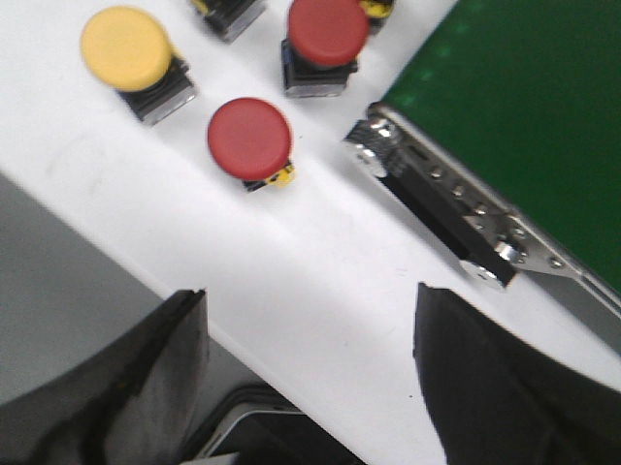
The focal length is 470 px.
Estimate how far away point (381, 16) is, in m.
0.263
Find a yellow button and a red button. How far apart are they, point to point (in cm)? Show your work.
Yellow button: pixel (126, 46), depth ≈ 20.8 cm
Red button: pixel (328, 29), depth ≈ 21.9 cm
Difference across the image ≈ 8.9 cm
Depth difference = 21.9 − 20.8 = 1.1 cm
Distance = √(difference across the image² + depth difference²) = √(8.9² + 1.1²) = 9.0 cm
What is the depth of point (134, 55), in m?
0.208
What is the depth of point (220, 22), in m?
0.258
